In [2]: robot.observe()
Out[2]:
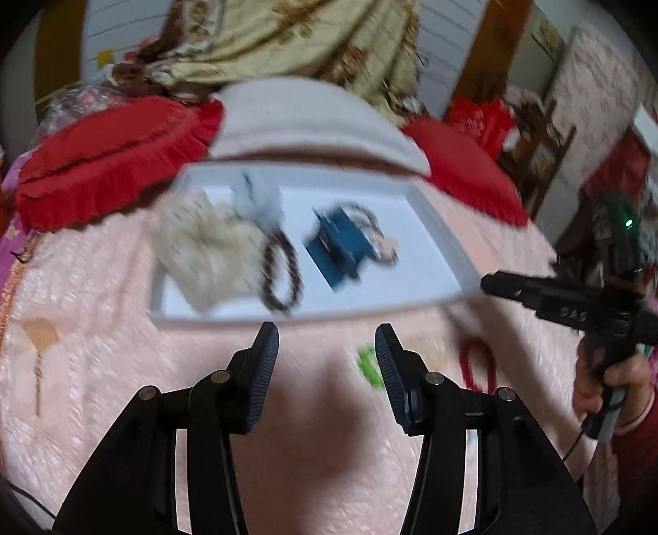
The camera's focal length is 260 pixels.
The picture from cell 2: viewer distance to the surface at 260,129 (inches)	12.8
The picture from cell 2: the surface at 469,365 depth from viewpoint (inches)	8.6
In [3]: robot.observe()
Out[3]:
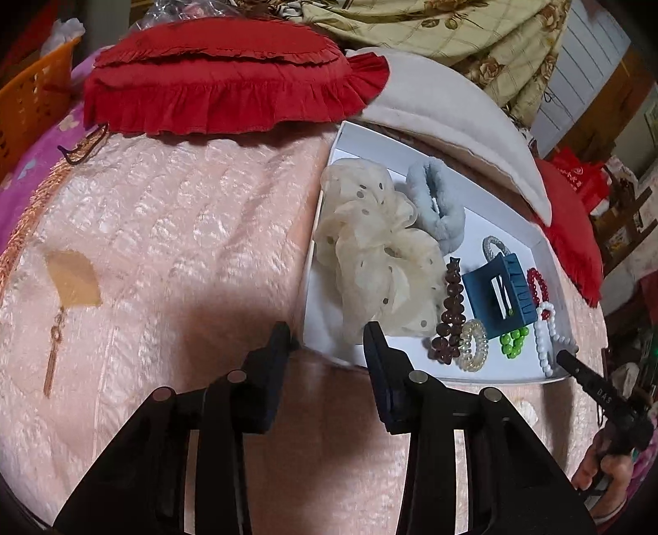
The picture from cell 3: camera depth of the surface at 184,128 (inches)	6.3
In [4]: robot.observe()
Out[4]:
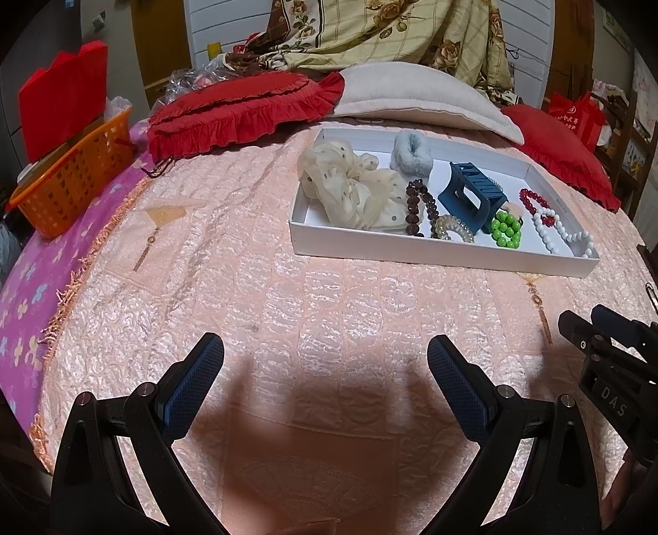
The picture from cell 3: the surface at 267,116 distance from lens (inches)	7.0
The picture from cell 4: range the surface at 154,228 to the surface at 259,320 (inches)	7.1
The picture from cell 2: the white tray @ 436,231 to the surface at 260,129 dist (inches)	11.6
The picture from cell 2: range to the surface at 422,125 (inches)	21.1
